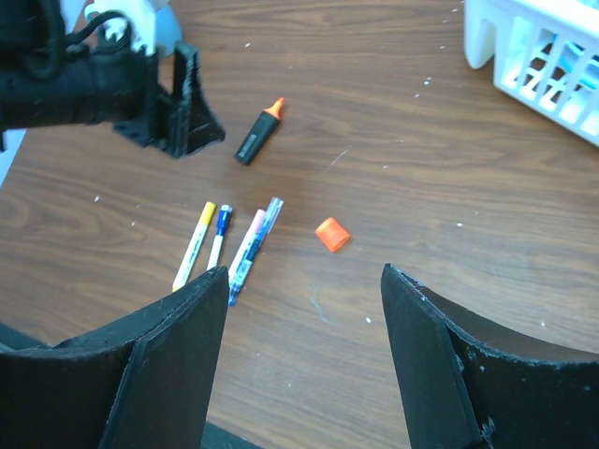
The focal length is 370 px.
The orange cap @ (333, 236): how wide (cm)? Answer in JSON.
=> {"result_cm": 3.4}
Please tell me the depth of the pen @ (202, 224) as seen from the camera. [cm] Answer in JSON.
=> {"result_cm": 47.4}
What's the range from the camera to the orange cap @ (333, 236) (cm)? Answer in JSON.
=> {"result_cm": 41.1}
